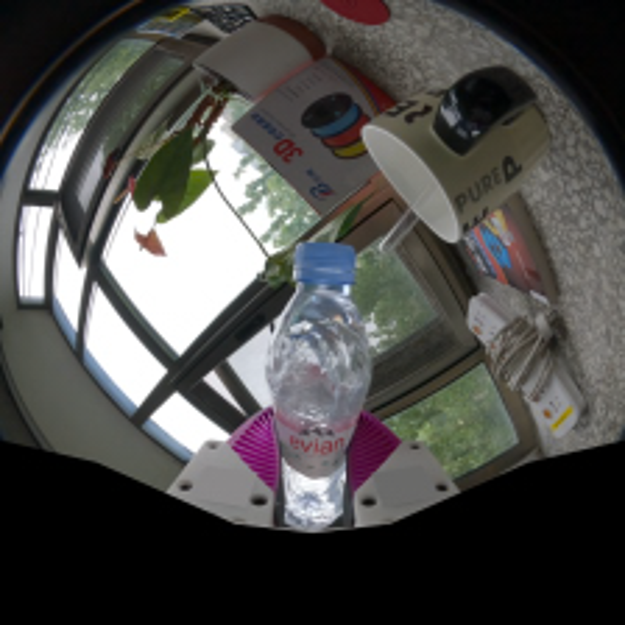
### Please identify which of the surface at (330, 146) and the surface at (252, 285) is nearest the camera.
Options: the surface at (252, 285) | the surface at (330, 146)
the surface at (330, 146)

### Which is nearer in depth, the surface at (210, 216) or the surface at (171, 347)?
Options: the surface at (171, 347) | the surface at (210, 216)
the surface at (210, 216)

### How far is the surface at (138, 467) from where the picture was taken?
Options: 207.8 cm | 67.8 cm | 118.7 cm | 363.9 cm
118.7 cm

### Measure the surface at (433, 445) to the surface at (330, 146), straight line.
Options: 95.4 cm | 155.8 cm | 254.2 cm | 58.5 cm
95.4 cm

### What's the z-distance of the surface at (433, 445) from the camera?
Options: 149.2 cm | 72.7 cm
72.7 cm

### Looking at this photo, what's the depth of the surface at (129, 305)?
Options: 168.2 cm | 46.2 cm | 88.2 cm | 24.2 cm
88.2 cm

